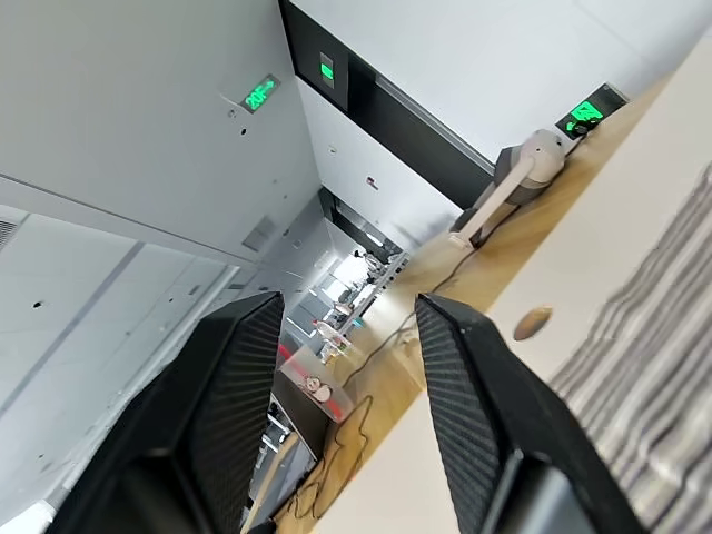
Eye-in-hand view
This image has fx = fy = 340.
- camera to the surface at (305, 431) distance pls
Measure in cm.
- roughly 66.9 centimeters
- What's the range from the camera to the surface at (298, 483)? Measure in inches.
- roughly 25.6 inches
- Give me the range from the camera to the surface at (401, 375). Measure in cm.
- roughly 60.4 centimeters
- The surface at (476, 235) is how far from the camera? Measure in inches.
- roughly 30.1 inches
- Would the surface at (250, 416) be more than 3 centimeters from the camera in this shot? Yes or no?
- yes
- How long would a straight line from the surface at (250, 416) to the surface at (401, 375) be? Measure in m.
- roughly 0.552 meters
